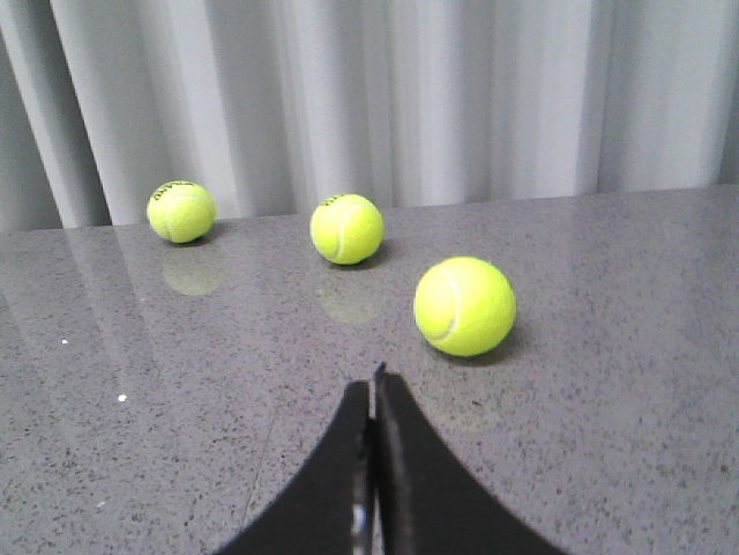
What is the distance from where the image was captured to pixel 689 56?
599 millimetres

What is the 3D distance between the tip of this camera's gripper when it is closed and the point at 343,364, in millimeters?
274

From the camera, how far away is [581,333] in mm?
397

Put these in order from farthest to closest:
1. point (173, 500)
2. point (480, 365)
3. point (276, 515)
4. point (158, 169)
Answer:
point (158, 169) → point (480, 365) → point (173, 500) → point (276, 515)

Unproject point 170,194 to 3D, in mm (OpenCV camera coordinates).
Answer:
(-202, -71, 590)

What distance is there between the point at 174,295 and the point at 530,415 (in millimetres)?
327

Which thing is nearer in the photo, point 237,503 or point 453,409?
point 237,503

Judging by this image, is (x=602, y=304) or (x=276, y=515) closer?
(x=276, y=515)

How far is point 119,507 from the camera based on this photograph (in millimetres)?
293

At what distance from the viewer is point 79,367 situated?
1.364 feet

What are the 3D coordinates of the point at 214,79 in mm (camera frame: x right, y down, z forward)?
(-163, -199, 615)

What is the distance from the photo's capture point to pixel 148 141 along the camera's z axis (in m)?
0.679

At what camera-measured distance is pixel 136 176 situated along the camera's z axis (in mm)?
686

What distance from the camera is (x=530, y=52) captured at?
2.015 feet

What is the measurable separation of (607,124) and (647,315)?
1.047 ft

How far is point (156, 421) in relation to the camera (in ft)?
1.154

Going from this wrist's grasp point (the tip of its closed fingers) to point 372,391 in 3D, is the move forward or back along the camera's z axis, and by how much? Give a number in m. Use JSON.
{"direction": "forward", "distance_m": 0.172}

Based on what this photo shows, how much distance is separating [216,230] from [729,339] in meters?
0.502

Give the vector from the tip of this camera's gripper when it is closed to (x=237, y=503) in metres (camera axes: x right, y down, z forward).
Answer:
(-0.068, 0.088, 0.172)

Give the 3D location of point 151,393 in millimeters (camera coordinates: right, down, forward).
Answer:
(-142, 86, 378)

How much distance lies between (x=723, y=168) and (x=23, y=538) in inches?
28.83

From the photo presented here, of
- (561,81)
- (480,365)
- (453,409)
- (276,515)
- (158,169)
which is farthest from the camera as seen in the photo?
(158,169)

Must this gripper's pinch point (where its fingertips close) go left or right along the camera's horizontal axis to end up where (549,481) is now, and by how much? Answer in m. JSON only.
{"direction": "right", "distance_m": 0.087}

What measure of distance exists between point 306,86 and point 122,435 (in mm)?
415

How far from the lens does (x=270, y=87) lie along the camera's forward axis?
2.113 feet

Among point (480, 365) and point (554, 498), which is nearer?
point (554, 498)
